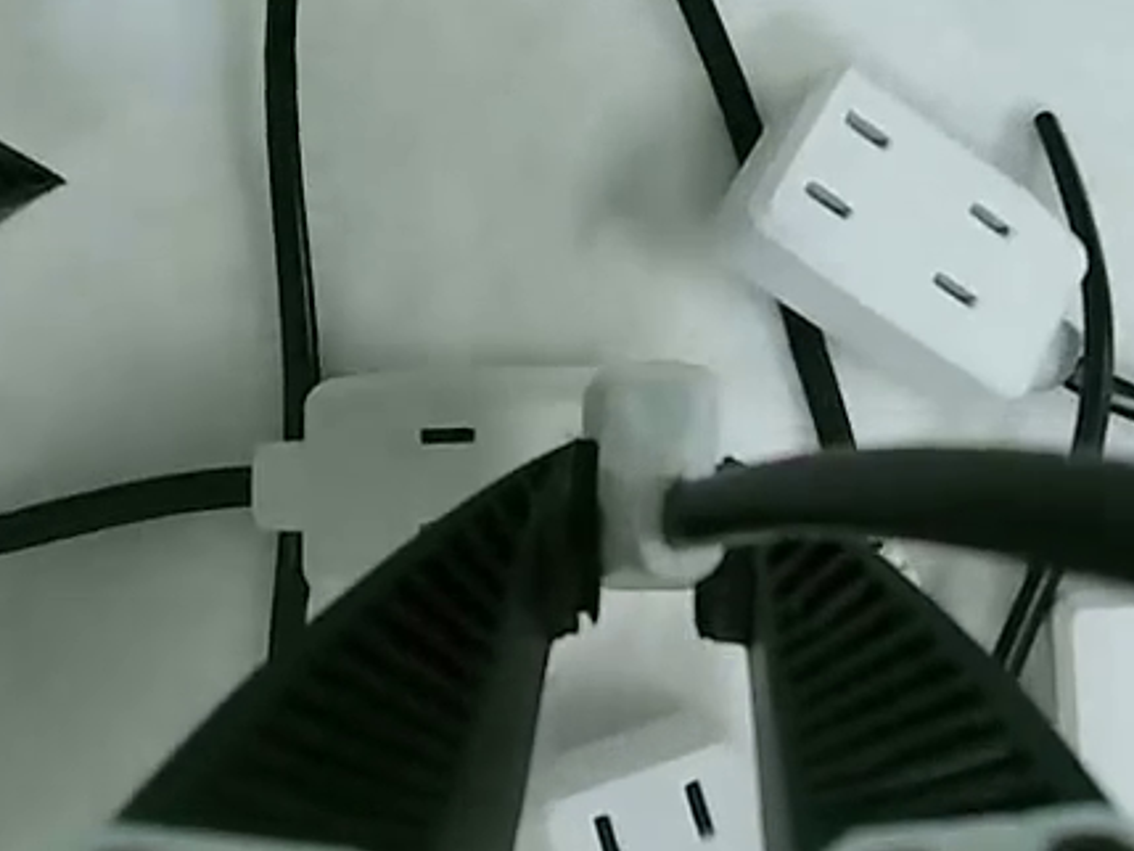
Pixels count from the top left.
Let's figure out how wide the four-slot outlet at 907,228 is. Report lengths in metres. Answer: 0.033 m or so.
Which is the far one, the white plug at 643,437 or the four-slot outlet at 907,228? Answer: The four-slot outlet lies farther out.
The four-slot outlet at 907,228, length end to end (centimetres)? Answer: It comes to about 6.2 cm.
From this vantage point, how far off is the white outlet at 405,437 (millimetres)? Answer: Roughly 170 mm from the viewpoint.
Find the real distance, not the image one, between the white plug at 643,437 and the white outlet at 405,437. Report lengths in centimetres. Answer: About 5.9 cm.
